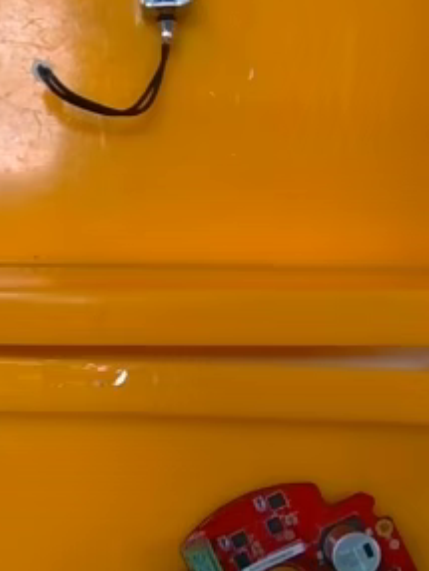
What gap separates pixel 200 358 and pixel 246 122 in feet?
0.316

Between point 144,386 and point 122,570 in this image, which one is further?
point 122,570

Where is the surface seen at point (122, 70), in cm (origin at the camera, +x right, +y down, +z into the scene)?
(-3.1, -7.0, 26.7)

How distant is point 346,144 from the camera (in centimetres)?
27.9

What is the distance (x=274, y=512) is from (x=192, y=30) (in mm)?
165

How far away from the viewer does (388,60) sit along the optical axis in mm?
280

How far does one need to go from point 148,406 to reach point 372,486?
0.114 metres

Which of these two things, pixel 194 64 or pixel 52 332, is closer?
pixel 52 332

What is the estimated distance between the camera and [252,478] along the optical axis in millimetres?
279

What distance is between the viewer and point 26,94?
263 mm

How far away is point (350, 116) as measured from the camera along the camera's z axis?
0.279 m

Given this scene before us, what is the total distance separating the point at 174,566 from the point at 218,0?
193mm

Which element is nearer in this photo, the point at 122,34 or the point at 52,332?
the point at 52,332

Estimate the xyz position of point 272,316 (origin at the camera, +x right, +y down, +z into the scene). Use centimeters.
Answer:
(1.5, 0.9, 21.2)

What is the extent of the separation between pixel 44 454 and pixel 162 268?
7.7 centimetres

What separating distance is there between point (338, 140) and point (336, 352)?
0.293 feet

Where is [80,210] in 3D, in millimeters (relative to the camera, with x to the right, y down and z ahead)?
(-45, -25, 267)

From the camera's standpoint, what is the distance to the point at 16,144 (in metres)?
0.263

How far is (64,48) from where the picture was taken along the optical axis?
264mm

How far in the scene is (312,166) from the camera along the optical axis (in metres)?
0.278

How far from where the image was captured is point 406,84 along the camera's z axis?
0.922 feet
